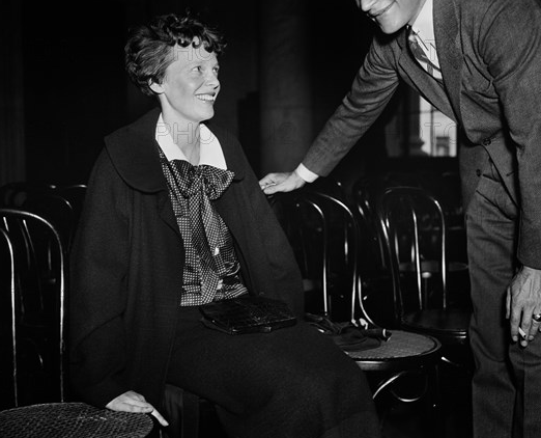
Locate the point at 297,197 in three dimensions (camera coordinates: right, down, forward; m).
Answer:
(0.11, -0.09, 2.97)

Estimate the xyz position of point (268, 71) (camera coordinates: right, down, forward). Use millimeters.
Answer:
(-14, -1267, 6143)

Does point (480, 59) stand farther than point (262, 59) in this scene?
No

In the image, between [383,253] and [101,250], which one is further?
[383,253]

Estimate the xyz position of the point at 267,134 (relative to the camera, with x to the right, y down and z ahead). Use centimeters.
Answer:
(-2, -73, 619)

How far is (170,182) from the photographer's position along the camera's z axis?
1961 millimetres

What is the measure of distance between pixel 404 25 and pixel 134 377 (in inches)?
47.0

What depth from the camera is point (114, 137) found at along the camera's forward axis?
193cm

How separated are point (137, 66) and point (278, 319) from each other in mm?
805

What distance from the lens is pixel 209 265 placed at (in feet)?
6.52

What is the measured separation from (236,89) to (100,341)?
21.3ft

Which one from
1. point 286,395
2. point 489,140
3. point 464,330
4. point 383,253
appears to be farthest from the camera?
point 383,253

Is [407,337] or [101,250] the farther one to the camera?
[407,337]

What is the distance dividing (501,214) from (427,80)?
44 centimetres

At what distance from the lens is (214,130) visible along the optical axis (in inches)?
84.1

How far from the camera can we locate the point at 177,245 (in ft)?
6.24

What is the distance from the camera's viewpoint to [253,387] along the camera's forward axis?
1722 mm

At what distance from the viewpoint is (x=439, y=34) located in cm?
189

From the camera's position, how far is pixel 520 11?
1754 mm

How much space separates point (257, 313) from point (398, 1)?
0.89m

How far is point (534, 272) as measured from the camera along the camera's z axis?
5.91ft

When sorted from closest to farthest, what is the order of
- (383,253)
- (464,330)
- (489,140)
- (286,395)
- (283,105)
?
(286,395) → (489,140) → (464,330) → (383,253) → (283,105)

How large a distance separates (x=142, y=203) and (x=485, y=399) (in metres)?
1.19
